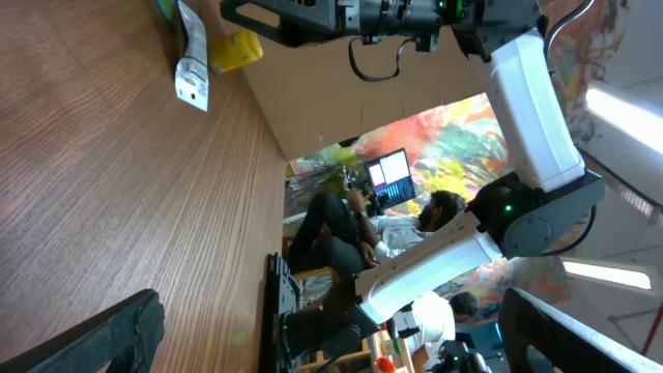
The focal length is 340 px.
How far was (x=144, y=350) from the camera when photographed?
0.283 ft

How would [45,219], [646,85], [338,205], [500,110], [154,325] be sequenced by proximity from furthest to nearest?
1. [646,85]
2. [338,205]
3. [500,110]
4. [45,219]
5. [154,325]

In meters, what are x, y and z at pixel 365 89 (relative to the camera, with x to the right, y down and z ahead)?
(0.076, -0.229, 0.784)

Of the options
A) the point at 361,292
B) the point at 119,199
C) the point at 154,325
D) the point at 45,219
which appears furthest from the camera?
the point at 361,292

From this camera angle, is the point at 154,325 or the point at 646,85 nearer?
the point at 154,325

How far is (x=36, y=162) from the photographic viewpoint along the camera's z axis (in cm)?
24.1

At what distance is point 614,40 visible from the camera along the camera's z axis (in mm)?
2173

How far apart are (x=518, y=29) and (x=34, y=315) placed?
44.3cm

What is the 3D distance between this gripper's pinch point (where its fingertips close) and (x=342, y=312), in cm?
39.6

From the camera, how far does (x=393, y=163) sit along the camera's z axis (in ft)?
8.104

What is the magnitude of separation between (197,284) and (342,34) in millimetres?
304

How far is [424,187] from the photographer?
2862 millimetres

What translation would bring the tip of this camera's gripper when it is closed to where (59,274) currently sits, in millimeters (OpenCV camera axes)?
(-190, 27, 137)

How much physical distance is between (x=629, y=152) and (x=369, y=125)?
8.425 feet

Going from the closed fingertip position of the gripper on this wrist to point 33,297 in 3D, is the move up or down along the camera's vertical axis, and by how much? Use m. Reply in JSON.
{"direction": "down", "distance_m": 0.037}

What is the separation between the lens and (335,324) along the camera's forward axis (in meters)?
0.470

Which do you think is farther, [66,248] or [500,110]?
[500,110]

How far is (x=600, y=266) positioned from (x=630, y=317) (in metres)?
0.541

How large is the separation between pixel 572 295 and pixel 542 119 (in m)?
4.228

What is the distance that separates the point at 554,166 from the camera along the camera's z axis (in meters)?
0.371

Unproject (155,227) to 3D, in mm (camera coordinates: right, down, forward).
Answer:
(-181, 41, 342)

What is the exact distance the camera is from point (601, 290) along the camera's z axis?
3.240 meters

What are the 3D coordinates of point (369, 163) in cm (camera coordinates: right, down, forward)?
(27.3, -18.2, 249.6)

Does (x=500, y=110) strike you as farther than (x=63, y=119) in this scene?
Yes

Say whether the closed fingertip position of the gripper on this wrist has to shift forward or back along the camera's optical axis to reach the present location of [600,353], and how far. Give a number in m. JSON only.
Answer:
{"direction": "back", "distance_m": 0.034}

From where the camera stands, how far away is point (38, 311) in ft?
0.700

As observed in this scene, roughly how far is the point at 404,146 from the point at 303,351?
90.47 inches
